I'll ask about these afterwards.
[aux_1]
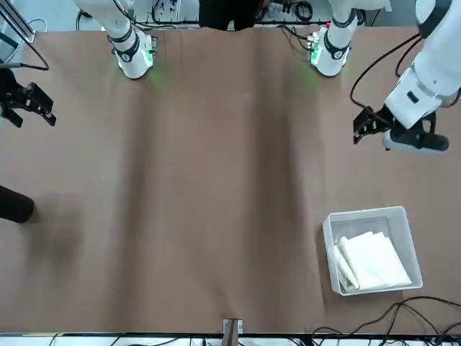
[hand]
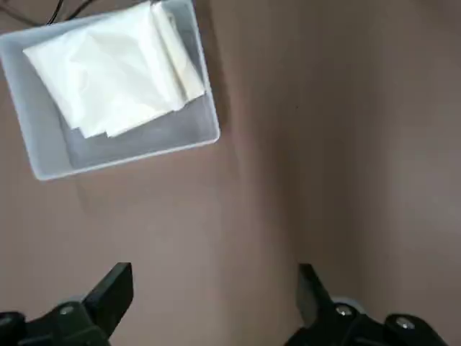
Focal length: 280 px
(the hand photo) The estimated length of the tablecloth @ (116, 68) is 0.25m.
